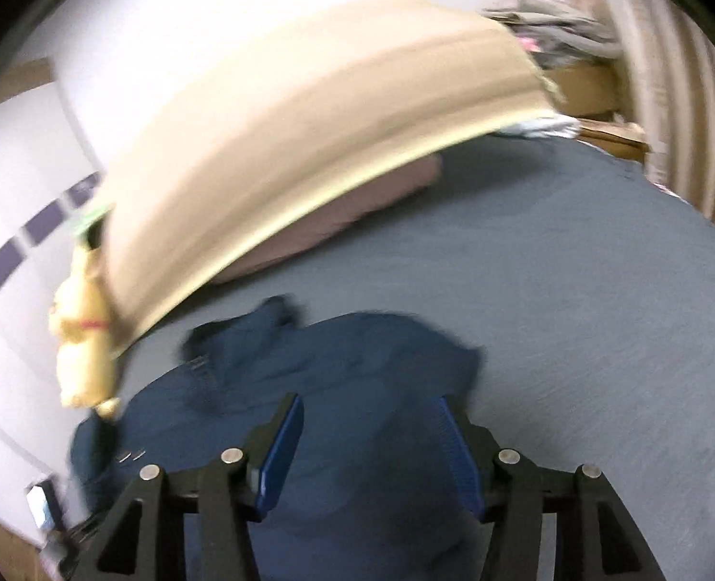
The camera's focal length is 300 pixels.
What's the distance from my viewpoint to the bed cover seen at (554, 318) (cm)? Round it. 21cm.
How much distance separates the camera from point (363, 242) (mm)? Approximately 435mm.
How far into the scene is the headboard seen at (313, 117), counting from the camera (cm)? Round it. Its depth is about 34cm.
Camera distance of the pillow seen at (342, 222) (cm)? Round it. The pillow seen at (342, 222) sits about 50cm away.
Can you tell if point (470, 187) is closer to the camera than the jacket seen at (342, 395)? no
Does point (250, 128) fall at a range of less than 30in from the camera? yes
